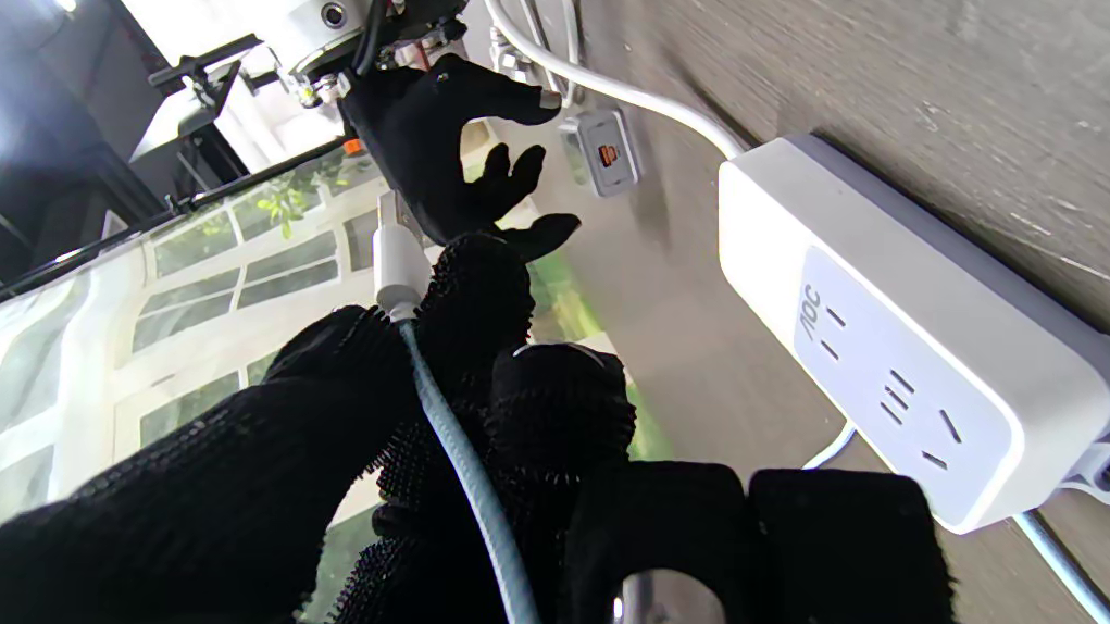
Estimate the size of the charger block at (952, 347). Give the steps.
True size ≈ 10.9 cm
Edges: (767, 143), (1081, 490)
Size in pixels = √((1081 − 767)² + (490 − 143)²) = 468 px
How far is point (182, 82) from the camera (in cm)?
139.6
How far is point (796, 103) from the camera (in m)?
0.176
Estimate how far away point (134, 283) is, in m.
0.890
